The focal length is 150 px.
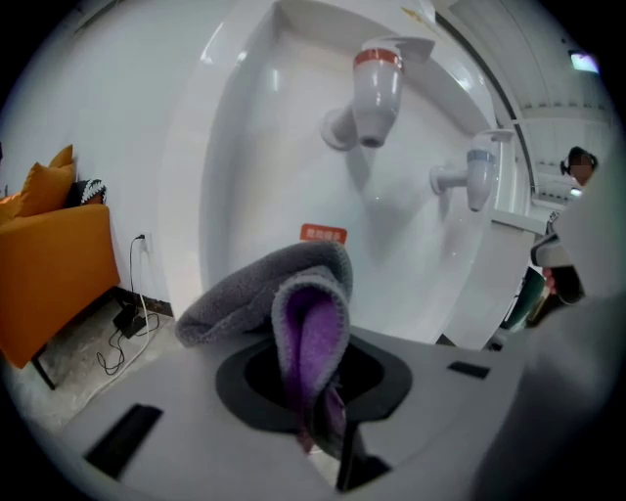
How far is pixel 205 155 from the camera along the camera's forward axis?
327mm

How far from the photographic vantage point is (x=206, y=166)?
333mm

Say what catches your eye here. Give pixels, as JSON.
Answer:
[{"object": "grey-purple cloth", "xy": [294, 308]}]

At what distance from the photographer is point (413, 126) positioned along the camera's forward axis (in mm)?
455

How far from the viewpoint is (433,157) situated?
1.633 ft

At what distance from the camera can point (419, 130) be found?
46.3 centimetres
